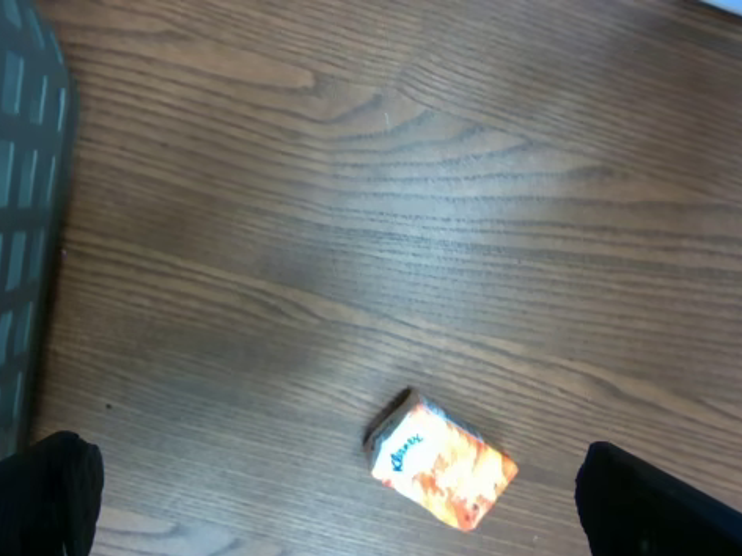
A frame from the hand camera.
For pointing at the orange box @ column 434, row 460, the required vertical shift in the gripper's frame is down.
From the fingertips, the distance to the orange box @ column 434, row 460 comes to 0.22m.
